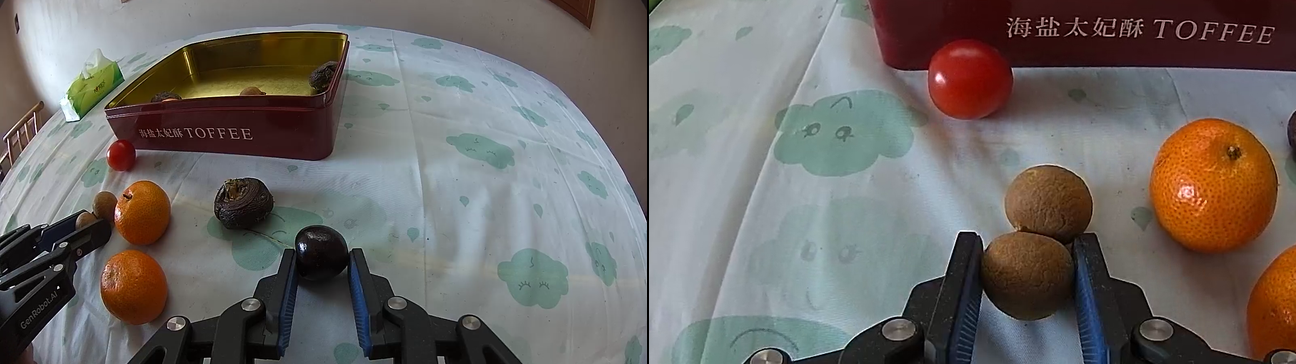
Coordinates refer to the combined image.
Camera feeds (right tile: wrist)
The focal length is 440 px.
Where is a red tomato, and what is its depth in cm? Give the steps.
Location: (969, 79)
Edge pixels: (928, 79), (1013, 79)
Span in the image = 1013 - 928 = 85 px
Physical span ~ 3.1 cm
Depth = focal length * physical span / span in the image = 440 * 3.1 / 85 = 16.0 cm
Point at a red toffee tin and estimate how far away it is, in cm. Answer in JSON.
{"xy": [1095, 19], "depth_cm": 17.2}
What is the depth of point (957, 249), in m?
0.108
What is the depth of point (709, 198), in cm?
13.9
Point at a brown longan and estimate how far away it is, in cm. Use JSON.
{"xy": [1027, 273], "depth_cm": 10.5}
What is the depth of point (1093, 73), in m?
0.187
